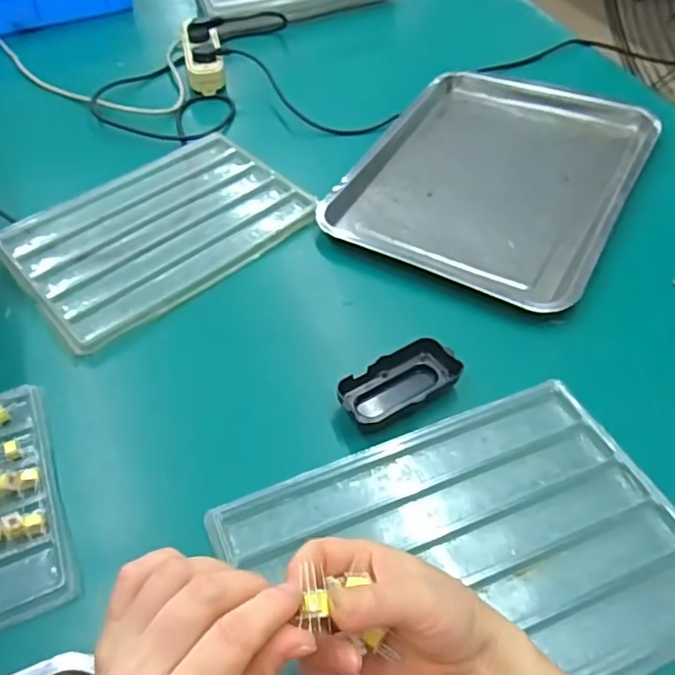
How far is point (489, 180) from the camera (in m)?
0.66
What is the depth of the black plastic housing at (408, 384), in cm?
50.5
